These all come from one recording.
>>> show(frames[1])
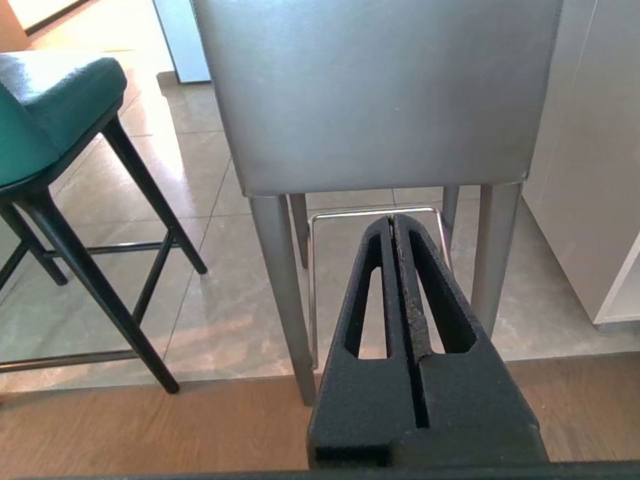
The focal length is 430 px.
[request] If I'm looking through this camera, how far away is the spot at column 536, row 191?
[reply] 44.3 in.
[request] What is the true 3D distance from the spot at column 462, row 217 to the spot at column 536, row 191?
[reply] 10.2 in.
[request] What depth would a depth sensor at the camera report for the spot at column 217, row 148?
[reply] 71.6 in.
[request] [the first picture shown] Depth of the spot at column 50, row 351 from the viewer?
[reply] 44.4 in.
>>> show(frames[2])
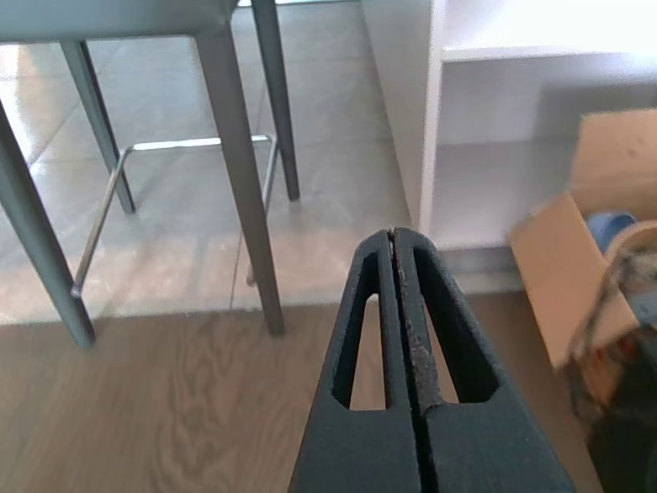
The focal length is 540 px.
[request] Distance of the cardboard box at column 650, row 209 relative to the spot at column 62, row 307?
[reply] 41.0 in.
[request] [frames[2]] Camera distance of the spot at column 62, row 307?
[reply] 37.1 in.
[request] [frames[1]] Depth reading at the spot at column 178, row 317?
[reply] 45.8 in.
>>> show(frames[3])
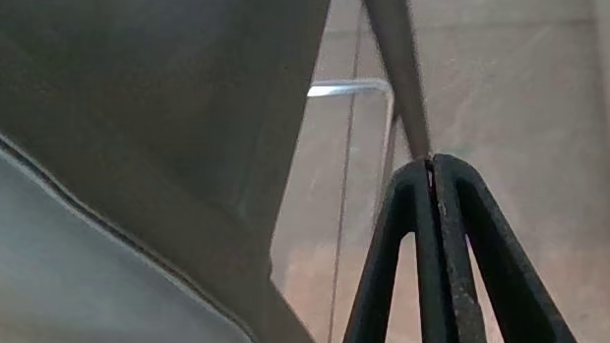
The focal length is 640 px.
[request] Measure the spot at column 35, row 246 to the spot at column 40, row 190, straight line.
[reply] 1.2 in.
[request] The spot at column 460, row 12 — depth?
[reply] 42.3 in.
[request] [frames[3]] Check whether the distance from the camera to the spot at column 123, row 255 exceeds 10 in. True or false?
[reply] False.
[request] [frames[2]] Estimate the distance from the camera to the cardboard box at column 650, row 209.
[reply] 36.5 in.
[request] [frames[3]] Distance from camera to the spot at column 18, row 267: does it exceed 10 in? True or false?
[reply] False.
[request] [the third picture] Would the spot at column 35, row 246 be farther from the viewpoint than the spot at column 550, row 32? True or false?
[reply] False.
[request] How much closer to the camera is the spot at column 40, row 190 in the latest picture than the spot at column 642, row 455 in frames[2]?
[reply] 17.8 in.
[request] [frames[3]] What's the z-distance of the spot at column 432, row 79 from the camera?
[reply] 40.0 in.
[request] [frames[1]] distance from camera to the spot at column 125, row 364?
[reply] 42.1 in.
